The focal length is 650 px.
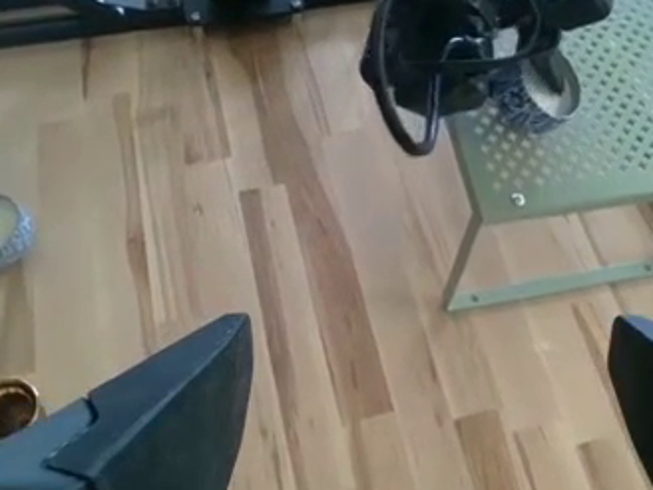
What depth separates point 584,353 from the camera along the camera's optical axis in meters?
0.547

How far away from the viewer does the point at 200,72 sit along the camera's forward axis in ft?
2.252

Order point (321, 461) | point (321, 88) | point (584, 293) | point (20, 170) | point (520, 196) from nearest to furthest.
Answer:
point (520, 196) < point (321, 461) < point (584, 293) < point (20, 170) < point (321, 88)

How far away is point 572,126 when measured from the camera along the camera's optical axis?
47.0cm

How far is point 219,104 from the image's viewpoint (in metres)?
0.669

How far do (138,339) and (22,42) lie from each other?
0.362m

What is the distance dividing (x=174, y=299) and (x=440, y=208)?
0.257m

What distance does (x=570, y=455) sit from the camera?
1.669ft

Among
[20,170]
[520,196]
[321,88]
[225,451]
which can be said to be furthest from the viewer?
[321,88]

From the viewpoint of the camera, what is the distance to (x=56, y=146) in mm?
643

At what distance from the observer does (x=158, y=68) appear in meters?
0.688

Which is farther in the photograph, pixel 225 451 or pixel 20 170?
pixel 20 170

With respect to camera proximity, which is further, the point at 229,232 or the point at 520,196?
the point at 229,232

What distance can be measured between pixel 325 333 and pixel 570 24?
0.316m

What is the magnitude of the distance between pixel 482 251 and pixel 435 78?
261 millimetres

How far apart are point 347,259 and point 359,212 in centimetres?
5.2

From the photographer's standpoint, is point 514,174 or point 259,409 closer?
point 514,174

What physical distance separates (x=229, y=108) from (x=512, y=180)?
0.330 metres

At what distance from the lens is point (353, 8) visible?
0.734m

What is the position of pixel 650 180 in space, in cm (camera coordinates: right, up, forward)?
(23.5, 4.7, 44.9)

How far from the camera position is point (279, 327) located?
55.9 centimetres

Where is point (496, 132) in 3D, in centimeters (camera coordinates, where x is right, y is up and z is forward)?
(12.6, 8.3, 46.6)

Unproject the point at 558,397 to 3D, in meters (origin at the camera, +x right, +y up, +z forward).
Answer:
(0.195, -0.128, 0.530)
